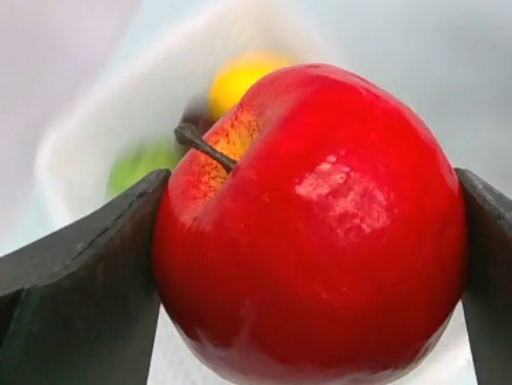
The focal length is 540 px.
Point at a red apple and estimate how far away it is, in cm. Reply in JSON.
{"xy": [316, 261], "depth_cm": 10.0}
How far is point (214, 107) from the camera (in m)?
0.500
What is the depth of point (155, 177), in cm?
13.7
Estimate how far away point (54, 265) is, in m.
0.084
